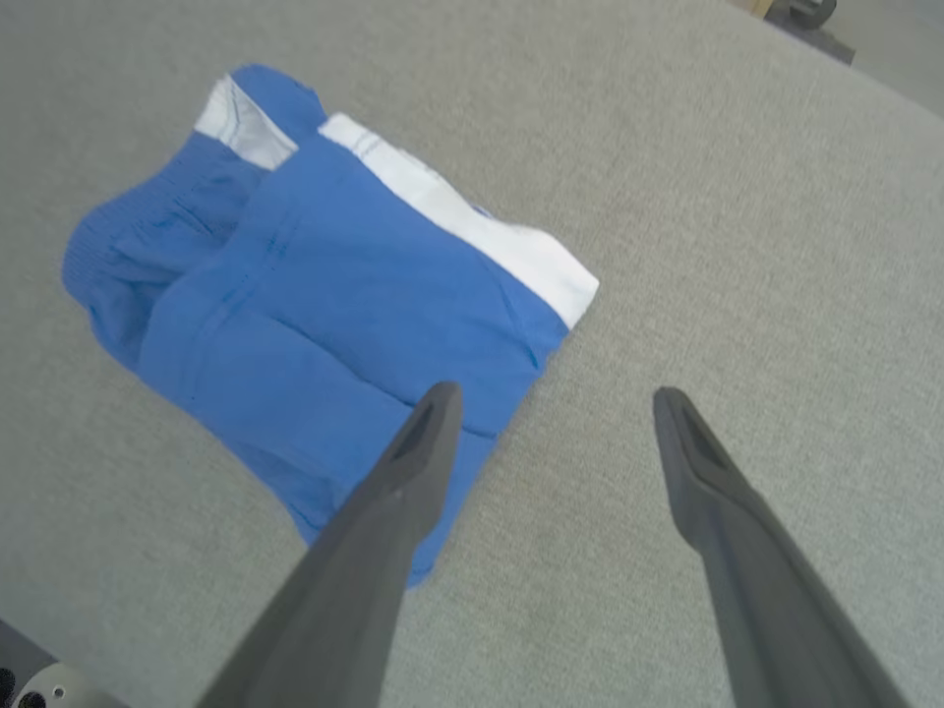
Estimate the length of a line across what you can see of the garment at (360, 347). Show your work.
True size ~ 17.0 cm
Edges: (116, 199), (501, 432)
Size in pixels = sqrt((501 - 116)**2 + (432 - 199)**2) = 450 px
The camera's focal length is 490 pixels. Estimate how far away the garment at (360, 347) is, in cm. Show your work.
Distance = focal length * true size / size in pixels = 490 * 17.0 / 450 = 18.5 cm
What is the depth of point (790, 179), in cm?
26.3
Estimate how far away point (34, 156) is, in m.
0.233
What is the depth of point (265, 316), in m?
0.171
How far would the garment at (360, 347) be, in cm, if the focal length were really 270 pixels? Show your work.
Distance = focal length * true size / size in pixels = 270 * 17.0 / 450 = 10.2 cm
